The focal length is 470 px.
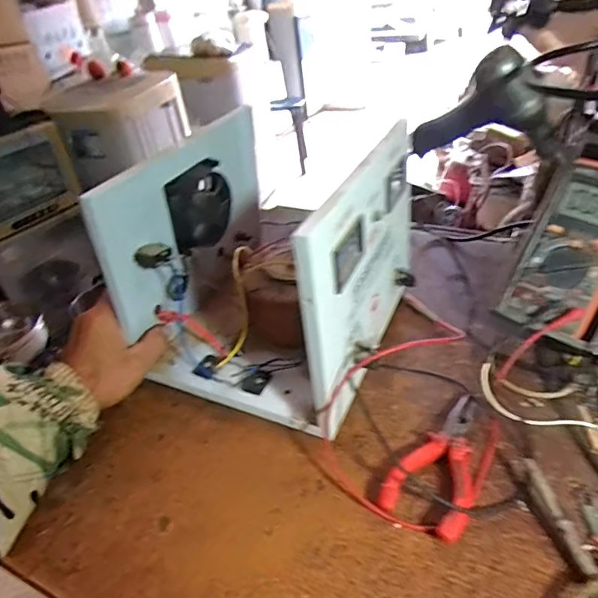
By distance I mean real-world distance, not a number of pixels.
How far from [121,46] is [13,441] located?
246.4 centimetres

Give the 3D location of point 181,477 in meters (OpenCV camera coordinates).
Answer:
(-0.104, 0.158, 0.413)

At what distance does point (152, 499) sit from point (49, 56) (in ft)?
5.237

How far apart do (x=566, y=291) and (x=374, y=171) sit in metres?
0.239

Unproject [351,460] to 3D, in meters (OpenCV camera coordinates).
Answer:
(0.046, 0.143, 0.412)

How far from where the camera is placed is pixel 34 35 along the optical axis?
140.8 centimetres

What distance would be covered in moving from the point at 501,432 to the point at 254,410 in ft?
0.747

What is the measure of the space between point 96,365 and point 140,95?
135.1 cm

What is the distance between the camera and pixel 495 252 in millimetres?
661

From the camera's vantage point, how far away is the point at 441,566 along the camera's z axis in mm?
338

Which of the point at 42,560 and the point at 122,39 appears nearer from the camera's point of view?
the point at 42,560

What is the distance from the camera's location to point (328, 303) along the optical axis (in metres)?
0.349

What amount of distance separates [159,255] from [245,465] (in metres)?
0.209

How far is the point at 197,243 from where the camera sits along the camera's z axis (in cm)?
50.1

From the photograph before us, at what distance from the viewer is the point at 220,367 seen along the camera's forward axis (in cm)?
48.8

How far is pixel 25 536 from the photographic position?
0.371m

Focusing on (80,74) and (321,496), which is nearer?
(321,496)

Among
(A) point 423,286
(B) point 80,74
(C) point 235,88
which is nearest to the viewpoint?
(A) point 423,286

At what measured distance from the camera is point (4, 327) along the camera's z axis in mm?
1428

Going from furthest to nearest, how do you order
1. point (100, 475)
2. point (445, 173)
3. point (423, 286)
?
1. point (445, 173)
2. point (423, 286)
3. point (100, 475)

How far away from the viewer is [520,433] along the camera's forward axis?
417 mm

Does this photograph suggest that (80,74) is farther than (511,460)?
Yes

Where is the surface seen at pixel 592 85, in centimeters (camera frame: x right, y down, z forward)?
(31.2, -22.7, 49.5)
